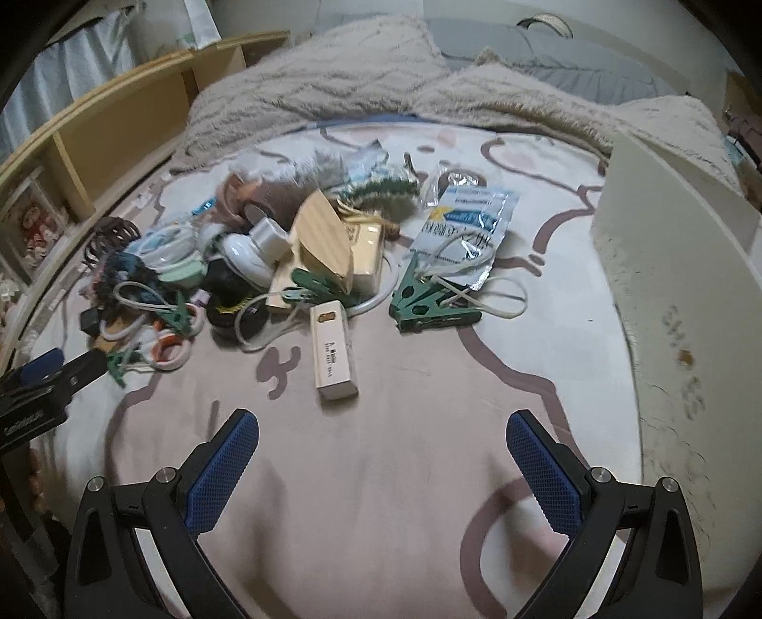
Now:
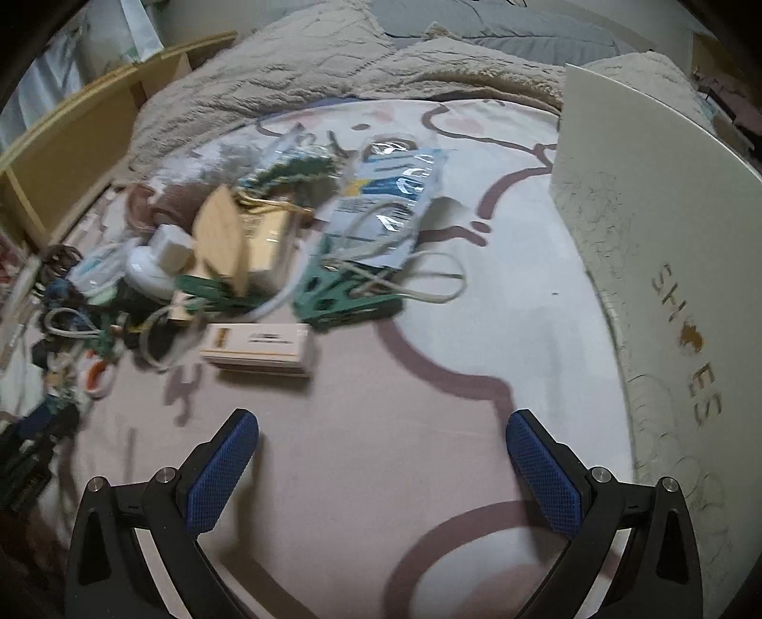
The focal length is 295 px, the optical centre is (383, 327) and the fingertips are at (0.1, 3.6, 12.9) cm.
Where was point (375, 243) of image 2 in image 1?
[460, 265]
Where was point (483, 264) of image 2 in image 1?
[538, 291]
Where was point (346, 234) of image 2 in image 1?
[435, 254]
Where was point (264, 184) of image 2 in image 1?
[358, 197]
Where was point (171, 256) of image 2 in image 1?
[273, 248]
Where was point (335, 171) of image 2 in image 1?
[417, 194]
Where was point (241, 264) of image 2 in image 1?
[350, 267]
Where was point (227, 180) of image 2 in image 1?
[319, 185]
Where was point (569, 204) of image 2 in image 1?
[606, 247]
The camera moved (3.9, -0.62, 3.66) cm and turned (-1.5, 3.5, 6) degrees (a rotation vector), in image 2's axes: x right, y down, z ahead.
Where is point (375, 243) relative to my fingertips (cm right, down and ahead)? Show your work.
In image 1: (460, 265)
Lens distortion: small
Without the rotation = (460, 265) rotated by (1.5, -3.5, -6) degrees = (434, 251)
Shift in x = 434 − 375 = 59 px
Pixels from centre = 434 − 383 = 51 px
Depth = (focal length × move right − pixels from centre × move ahead) ÷ shift = (295 × 3.9 − 51 × 3.66) ÷ 59 = (1150.5 − 186.66) ÷ 59 = 963.84 ÷ 59 = 16.3 cm
Right of the camera ≈ -0.5 cm
Down from the camera ≈ -4.8 cm
Offset = (right, down, depth) − fingertips = (-0.5, -4.8, 16.3) − (0.1, 3.6, 12.9) = (-0.6, -8.4, 3.4) cm
Would the fingertips close on that exact spot? no
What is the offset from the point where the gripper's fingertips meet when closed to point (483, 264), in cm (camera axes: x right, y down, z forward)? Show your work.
In image 1: (538, 291)
Lens distortion: too large to triangulate
Estimated depth ≈ 15.8 cm
Right of the camera ≈ 5.6 cm
Down from the camera ≈ -3.6 cm
Offset = (right, down, depth) − fingertips = (5.6, -3.6, 15.8) − (0.1, 3.6, 12.9) = (5.5, -7.2, 2.9) cm
Would the fingertips close on that exact spot? no
